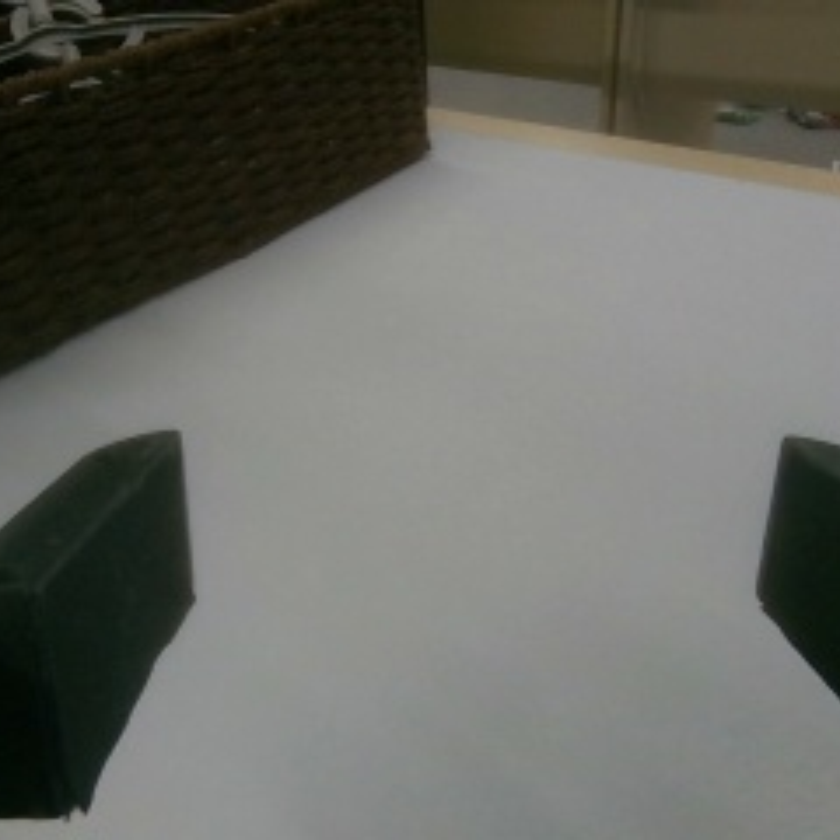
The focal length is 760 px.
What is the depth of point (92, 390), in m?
0.345
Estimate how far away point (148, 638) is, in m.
0.084
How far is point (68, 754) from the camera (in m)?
0.068
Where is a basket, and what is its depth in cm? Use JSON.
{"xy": [5, 218], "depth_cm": 33.6}
